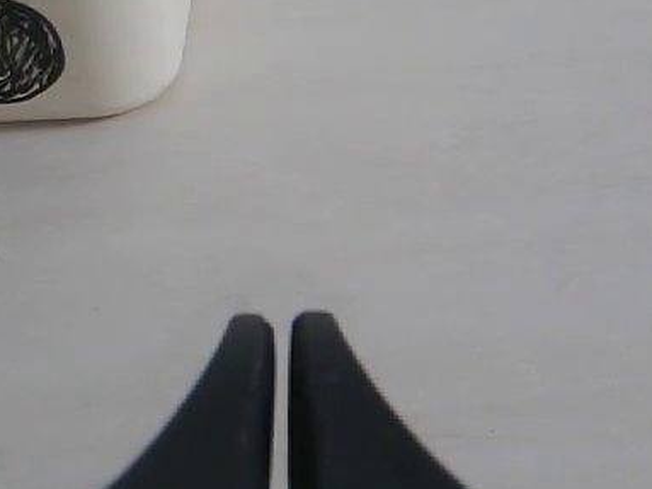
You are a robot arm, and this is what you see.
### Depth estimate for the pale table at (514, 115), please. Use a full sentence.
The pale table at (514, 115) is at a depth of 44 centimetres.

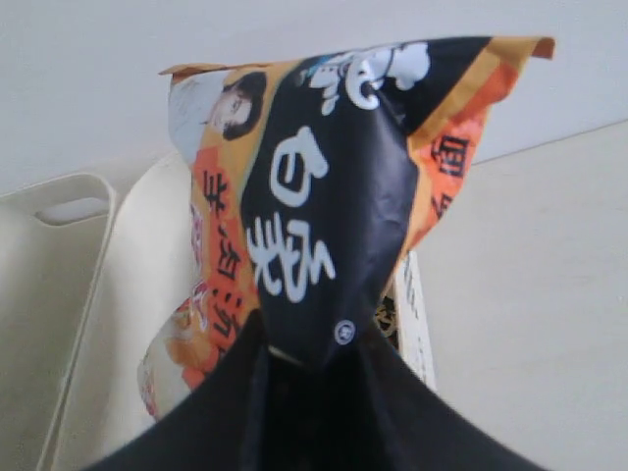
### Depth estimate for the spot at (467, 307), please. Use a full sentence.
The spot at (467, 307) is at a depth of 34 centimetres.

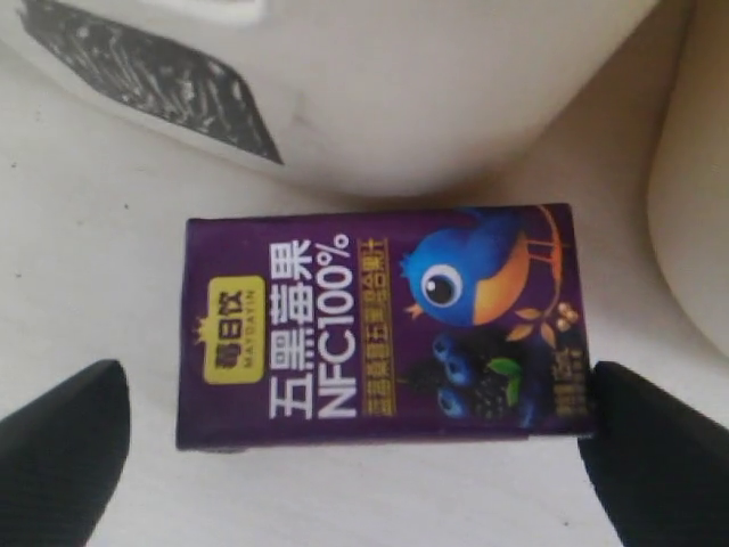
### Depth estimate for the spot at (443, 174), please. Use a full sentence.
The spot at (443, 174) is at a depth of 13 centimetres.

